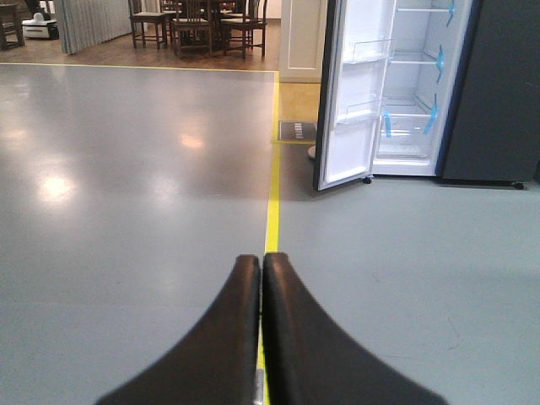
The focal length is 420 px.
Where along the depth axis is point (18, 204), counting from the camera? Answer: I'd estimate 2039 millimeters.
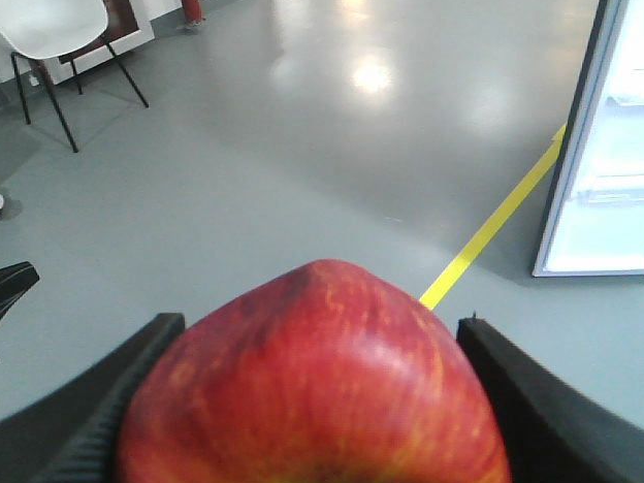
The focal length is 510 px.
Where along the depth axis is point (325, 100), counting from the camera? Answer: I'd estimate 2626 millimeters.
